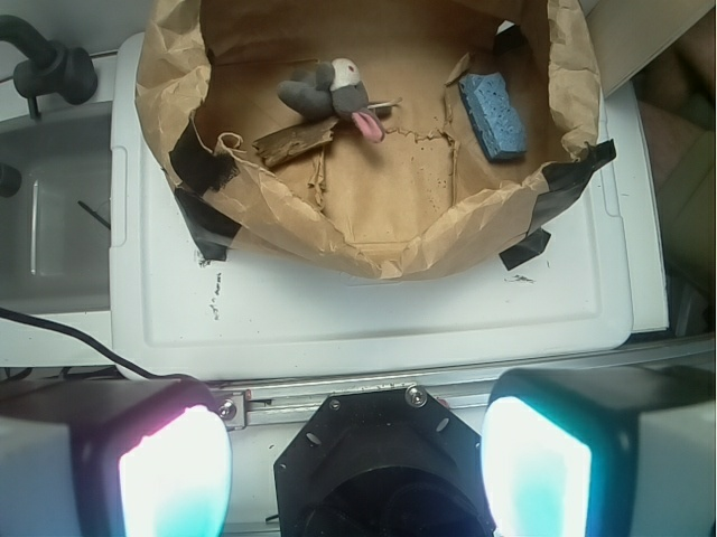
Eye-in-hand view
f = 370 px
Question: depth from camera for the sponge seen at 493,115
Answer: 26.2 centimetres.

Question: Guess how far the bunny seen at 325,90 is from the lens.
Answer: 25.1 centimetres.

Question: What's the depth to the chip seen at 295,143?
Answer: 27.1 centimetres.

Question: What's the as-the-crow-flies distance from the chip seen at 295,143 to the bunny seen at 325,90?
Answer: 4.3 centimetres.

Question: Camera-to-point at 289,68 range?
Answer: 28.8 centimetres.

